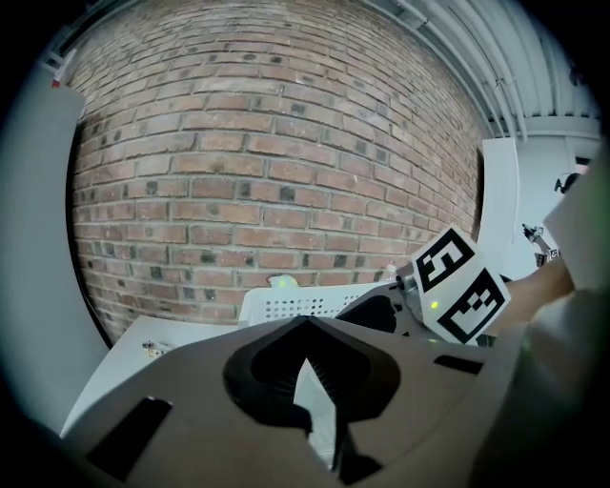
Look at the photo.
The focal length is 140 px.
### Guess how far the surface at column 394, row 222 is from the lens. (in inches) Digits only.
18.1

### Which of the surface at column 389, row 221 and the surface at column 414, row 259 is at the greater distance from the camera?
surface at column 389, row 221

### Can you tell how far the surface at column 363, row 265 is from the camera? (in inches) Digits only.
18.5

### Tell me how far into the scene the surface at column 372, row 265 sits, measured from the camera. (in inches) Digits only.
18.9

### What's the camera depth reading for the surface at column 199, row 279? (in inches) Digits only.
13.5

### Based on this photo, what's the distance between the surface at column 394, row 222 and the surface at column 199, row 279? (in inches) Digits only.
25.4

### Estimate how far from the lens the surface at column 351, row 156 is. (in inches) Digits only.
14.3

